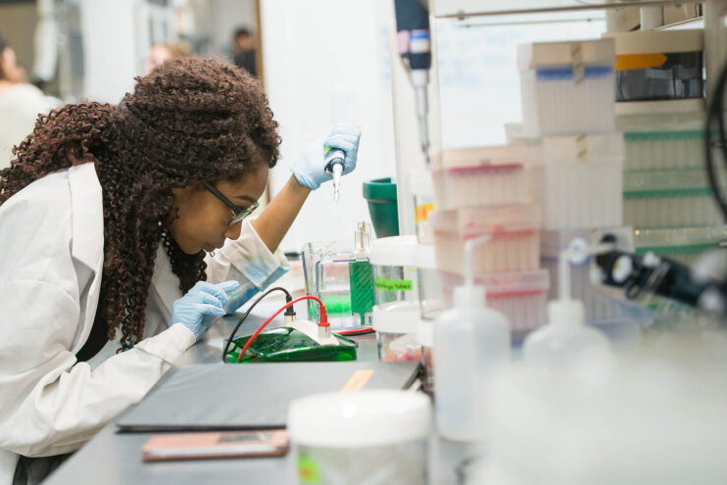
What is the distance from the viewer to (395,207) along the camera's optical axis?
1.67 m

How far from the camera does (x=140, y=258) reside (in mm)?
1520

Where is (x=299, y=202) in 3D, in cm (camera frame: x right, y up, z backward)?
(-15, 9, -200)

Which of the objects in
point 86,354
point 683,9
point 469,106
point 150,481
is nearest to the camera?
point 150,481

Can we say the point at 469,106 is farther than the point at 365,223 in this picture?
No

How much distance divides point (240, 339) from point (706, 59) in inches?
31.0

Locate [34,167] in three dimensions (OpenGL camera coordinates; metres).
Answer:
(-0.56, 0.13, -1.47)

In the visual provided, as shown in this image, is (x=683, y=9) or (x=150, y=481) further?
(x=683, y=9)

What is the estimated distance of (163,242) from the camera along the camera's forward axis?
1696 mm

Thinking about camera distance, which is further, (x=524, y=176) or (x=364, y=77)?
(x=364, y=77)

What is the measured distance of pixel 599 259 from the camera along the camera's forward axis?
33.8 inches

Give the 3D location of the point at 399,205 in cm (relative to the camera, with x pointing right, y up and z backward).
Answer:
(6, 7, -155)

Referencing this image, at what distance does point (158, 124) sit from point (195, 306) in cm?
32

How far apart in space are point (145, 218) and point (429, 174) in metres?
0.69

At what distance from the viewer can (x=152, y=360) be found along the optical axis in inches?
48.3

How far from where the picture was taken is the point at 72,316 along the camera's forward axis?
4.02ft

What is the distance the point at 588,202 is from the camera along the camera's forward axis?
887mm

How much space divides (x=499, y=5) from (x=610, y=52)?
15 centimetres

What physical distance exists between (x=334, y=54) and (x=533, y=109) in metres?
1.99

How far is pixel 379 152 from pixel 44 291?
166 centimetres

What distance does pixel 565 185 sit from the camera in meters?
0.89

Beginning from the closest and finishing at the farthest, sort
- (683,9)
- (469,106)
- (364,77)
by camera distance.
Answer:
(469,106) < (683,9) < (364,77)

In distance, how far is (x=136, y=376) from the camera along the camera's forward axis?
3.94ft
